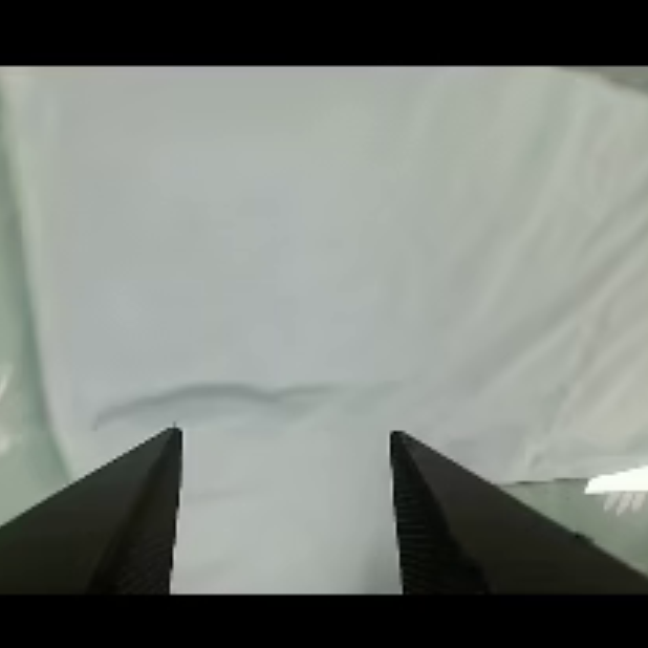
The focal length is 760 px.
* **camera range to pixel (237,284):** 0.30 metres
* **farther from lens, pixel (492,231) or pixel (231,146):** Pixel (492,231)
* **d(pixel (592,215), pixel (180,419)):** 0.23 metres
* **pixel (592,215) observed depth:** 0.39 metres
